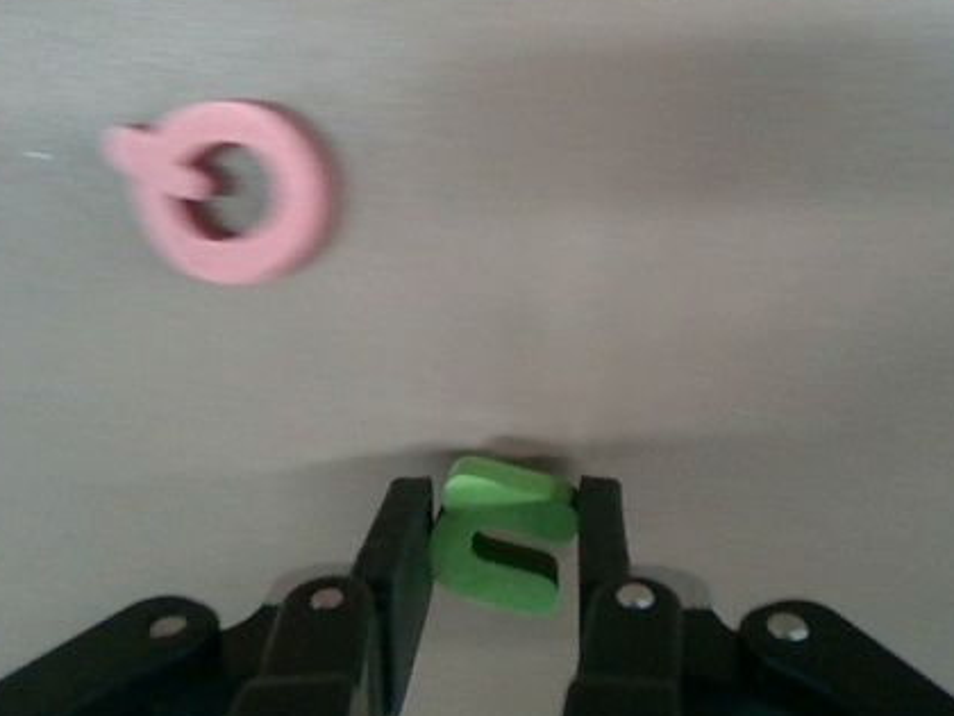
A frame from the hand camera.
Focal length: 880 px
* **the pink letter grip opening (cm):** 3.4
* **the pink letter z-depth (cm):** 15.5
